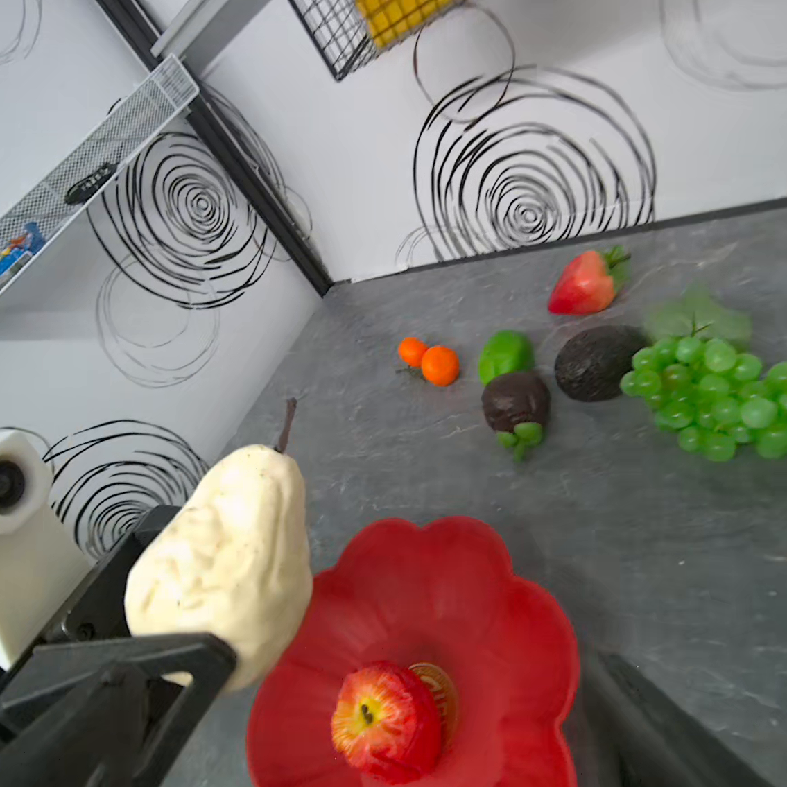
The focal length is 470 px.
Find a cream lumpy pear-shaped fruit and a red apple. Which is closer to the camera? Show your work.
Cream lumpy pear-shaped fruit: at (220, 576), depth: about 15.5 cm
Red apple: at (387, 718), depth: about 29.7 cm
Compare the depths: 15.5 < 29.7
Answer: cream lumpy pear-shaped fruit
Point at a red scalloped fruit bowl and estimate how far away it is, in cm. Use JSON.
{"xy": [424, 596], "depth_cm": 39.3}
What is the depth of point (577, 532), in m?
0.363
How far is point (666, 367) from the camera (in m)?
0.352
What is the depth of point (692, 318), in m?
0.369
